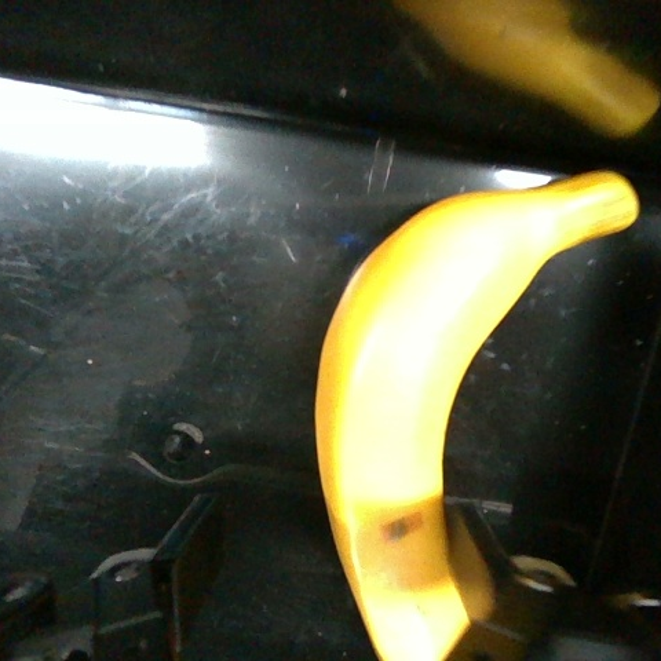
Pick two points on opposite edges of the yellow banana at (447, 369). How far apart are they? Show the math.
Actual size: about 11.9 cm
Edge pixels: (359, 608), (513, 191)
Size in pixels = sqrt((513 - 359)^2 + (608 - 191)^2) = 445 px
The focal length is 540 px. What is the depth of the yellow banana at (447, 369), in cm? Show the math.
Distance = focal length * actual size / size in pixels = 540 * 11.9 / 445 = 14.4 cm
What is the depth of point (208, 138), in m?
0.155
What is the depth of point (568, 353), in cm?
17.0
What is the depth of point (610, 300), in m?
0.165
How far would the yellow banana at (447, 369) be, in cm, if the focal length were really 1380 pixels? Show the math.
Distance = focal length * actual size / size in pixels = 1380 * 11.9 / 445 = 36.9 cm
